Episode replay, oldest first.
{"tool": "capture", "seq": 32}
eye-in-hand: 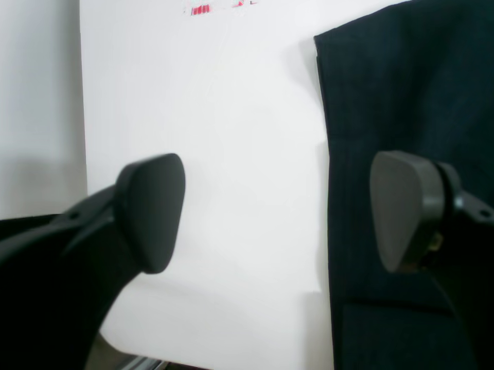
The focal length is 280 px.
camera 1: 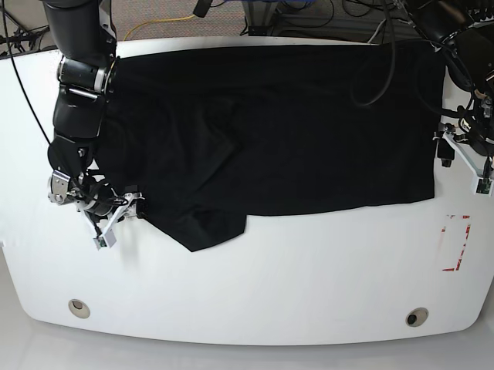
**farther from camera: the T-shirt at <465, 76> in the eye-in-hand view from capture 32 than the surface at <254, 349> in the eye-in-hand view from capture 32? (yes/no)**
no

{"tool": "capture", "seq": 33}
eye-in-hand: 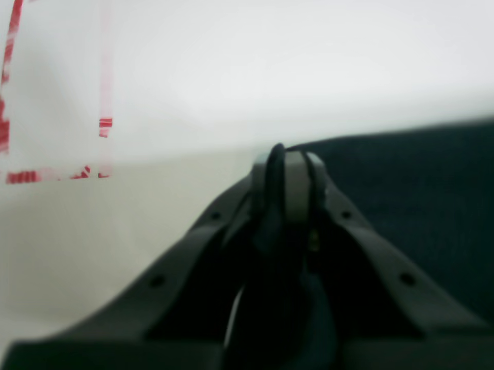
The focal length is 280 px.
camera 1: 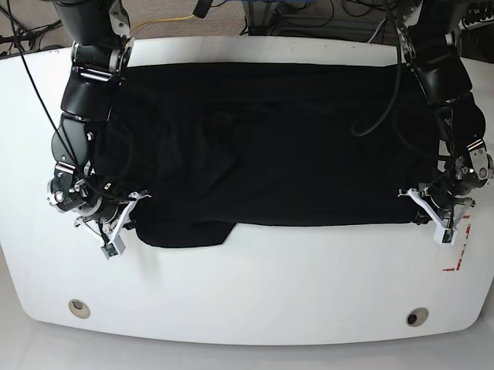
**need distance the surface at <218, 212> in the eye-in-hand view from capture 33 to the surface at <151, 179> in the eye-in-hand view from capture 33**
143 millimeters

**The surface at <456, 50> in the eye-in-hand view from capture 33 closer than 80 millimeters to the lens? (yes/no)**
no

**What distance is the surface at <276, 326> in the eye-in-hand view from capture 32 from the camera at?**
Roughly 264 millimeters from the viewpoint.

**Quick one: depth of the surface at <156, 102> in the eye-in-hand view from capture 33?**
It's about 230 millimeters away.

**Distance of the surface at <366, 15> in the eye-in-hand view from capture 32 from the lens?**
It's 220 millimeters away.

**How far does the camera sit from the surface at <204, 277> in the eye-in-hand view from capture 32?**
Roughly 303 millimeters.

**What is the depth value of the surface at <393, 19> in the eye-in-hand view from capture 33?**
It's roughly 204 millimeters from the lens.

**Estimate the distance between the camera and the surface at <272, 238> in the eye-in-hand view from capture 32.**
Maybe 264 millimeters.

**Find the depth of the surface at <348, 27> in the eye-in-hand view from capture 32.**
Roughly 223 millimeters from the viewpoint.

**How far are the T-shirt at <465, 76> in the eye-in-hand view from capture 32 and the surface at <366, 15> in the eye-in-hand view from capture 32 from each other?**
Roughly 93 millimeters.

